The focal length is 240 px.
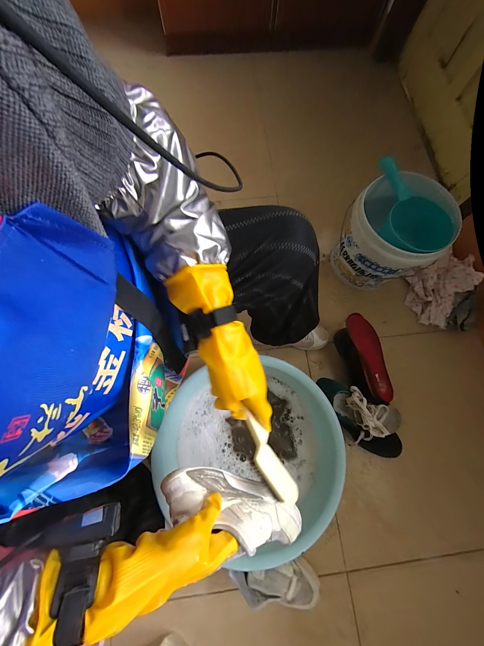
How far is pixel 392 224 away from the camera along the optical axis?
0.643m

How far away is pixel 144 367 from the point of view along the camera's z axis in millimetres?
294

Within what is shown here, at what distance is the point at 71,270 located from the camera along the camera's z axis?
0.159 meters

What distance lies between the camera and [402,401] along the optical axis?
2.472ft

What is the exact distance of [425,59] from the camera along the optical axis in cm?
107.1

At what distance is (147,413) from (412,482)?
31.11 inches

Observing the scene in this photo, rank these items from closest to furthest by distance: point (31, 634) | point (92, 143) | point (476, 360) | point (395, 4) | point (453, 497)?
point (92, 143) → point (31, 634) → point (453, 497) → point (476, 360) → point (395, 4)

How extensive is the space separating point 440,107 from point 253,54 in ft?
2.947

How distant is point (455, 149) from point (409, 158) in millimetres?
227

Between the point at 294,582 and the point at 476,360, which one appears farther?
the point at 476,360

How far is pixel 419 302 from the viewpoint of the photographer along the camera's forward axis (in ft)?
2.672

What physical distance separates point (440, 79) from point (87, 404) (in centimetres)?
169.1

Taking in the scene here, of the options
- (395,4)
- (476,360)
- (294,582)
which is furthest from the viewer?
(395,4)

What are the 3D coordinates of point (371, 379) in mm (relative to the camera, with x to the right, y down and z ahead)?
(369, 161, 678)

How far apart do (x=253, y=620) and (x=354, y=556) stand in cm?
29.7

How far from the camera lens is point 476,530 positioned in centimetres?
64.6

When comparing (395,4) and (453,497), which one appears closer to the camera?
(453,497)

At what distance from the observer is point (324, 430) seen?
63.0cm

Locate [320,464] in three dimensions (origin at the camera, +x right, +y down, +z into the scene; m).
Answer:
(0.201, 0.362, 0.611)

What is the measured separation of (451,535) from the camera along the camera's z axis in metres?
0.642

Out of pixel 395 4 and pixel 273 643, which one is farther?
pixel 395 4

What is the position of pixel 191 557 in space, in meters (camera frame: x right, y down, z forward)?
(-0.058, 0.268, 0.273)

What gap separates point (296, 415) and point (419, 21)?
178.9 centimetres
